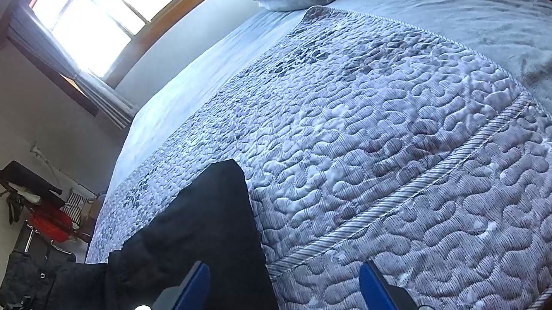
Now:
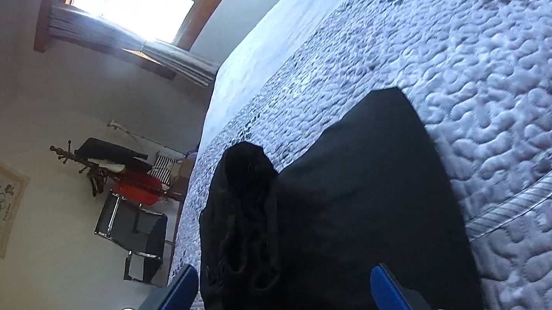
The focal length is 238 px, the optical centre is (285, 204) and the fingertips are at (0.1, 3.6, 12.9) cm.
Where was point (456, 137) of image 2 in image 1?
[277, 196]
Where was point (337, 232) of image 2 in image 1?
[175, 266]
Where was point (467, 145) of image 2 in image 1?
[284, 202]
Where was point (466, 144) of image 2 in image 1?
[283, 201]
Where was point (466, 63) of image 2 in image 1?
[302, 134]
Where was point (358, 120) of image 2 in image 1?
[199, 185]
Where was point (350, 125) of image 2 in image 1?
[195, 189]
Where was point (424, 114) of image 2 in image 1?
[258, 179]
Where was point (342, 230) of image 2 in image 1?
[178, 264]
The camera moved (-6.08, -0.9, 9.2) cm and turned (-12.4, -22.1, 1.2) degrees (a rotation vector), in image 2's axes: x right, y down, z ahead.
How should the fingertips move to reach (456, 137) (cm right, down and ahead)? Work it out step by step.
Same point in image 1: (277, 196)
Lens distortion: too large to triangulate
Depth by eye ≈ 17.2 cm
Right of the camera ≈ 15.8 cm
Down from the camera ≈ -6.3 cm
Offset = (right, down, depth) − fingertips = (15.8, -6.3, 17.2) − (0.1, 3.6, 12.9) = (15.7, -9.9, 4.3) cm
Would closing now pinch that exact spot? no
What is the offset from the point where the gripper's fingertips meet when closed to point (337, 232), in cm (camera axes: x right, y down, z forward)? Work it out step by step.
Same point in image 1: (175, 266)
Lens distortion: too large to triangulate
Depth by eye ≈ 18.8 cm
Right of the camera = (x − centre x) × depth / focal length = (337 − 285) × 18.8 / 238 = 4.1 cm
Down from the camera = (y − centre y) × depth / focal length = (232 − 204) × 18.8 / 238 = 2.2 cm
Offset = (right, down, depth) − fingertips = (4.1, 2.2, 18.8) − (0.1, 3.6, 12.9) = (4.0, -1.4, 5.9) cm
Would closing now pinch that exact spot? no
